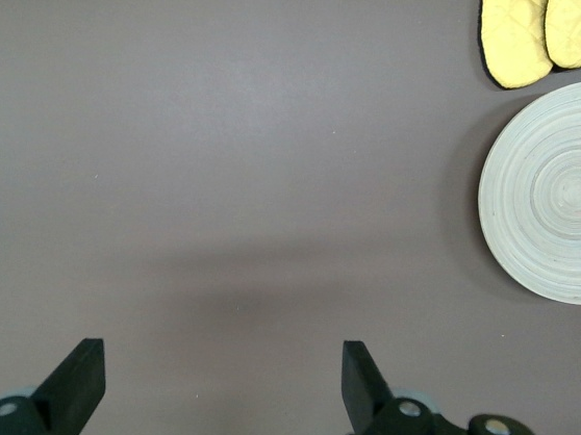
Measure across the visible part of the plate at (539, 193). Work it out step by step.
Physical size ≈ 24.7 cm
Edges: (529, 104), (529, 289)
Size in the image = 289 − 104 = 185 px
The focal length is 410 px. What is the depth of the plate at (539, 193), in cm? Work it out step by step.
Distance from the camera = focal length × physical size / size in the image = 410 × 24.7 / 185 = 54.7 cm
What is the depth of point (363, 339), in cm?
58.3
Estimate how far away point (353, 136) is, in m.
0.556
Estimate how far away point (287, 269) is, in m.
0.575
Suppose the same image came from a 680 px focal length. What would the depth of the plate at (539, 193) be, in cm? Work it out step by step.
Distance from the camera = focal length × physical size / size in the image = 680 × 24.7 / 185 = 90.8 cm
